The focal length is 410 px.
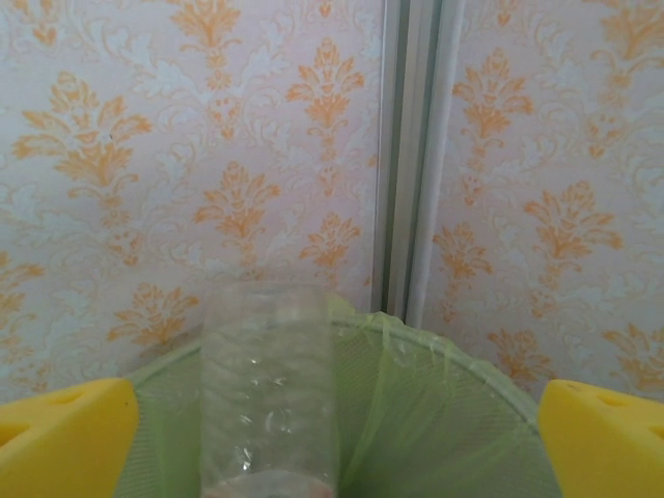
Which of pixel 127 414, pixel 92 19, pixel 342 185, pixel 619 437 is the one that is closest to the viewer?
pixel 619 437

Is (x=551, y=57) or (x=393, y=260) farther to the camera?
(x=393, y=260)

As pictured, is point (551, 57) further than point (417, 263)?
No

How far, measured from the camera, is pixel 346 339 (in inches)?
10.60

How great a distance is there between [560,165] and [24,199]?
11.13 inches

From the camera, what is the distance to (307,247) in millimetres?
320

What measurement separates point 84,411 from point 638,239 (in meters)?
0.250

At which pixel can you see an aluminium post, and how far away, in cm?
(410, 156), 29.5 cm

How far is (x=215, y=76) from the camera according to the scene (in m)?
0.218

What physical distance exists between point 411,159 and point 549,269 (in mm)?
120

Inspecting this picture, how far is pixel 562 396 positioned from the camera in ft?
0.279

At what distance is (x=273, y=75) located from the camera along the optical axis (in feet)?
0.776

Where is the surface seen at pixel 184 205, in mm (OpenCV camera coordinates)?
(-91, -24, 242)

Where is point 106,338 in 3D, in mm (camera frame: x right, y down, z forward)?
(-143, 58, 251)

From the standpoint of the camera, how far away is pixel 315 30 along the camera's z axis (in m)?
0.239

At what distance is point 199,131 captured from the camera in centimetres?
22.7

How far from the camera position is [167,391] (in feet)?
0.789

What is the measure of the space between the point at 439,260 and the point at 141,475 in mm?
264
